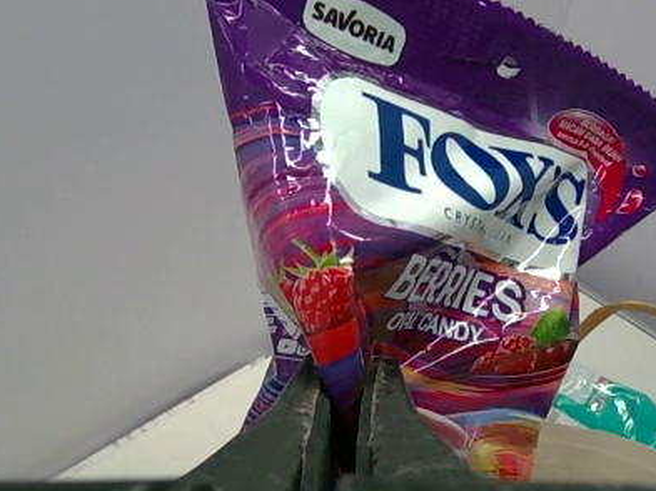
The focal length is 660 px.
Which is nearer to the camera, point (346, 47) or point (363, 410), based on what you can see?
point (363, 410)

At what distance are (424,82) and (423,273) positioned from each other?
38 millimetres

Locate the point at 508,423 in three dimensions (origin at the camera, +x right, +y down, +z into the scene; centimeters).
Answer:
(4.3, 4.2, 15.1)

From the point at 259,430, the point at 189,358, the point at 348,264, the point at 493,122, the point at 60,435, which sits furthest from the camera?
the point at 189,358

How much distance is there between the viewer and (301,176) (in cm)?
12.1

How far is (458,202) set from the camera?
133 millimetres

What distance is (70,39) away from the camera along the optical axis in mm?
377

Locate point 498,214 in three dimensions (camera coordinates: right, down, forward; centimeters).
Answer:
(3.7, -0.7, 13.9)

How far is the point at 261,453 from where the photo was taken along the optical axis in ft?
0.289

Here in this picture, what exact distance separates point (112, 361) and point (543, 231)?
452 millimetres

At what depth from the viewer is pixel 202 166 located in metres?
0.489

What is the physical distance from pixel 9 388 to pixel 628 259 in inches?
26.33

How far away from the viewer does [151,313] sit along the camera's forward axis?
53.0 cm

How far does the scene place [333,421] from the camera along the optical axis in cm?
10.1

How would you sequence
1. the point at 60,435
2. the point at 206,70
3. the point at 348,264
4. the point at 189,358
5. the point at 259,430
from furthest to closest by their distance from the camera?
the point at 189,358 > the point at 60,435 > the point at 206,70 > the point at 348,264 > the point at 259,430

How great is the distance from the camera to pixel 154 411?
1.970 ft

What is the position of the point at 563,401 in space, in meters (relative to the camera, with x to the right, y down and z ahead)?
(0.226, 0.149, 0.604)

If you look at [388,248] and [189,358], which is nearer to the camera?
[388,248]

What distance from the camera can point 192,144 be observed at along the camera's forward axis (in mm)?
471

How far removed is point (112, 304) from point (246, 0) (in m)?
0.410

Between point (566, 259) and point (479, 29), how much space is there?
0.056m

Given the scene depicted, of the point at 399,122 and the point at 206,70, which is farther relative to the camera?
the point at 206,70

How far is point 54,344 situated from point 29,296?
0.051 meters
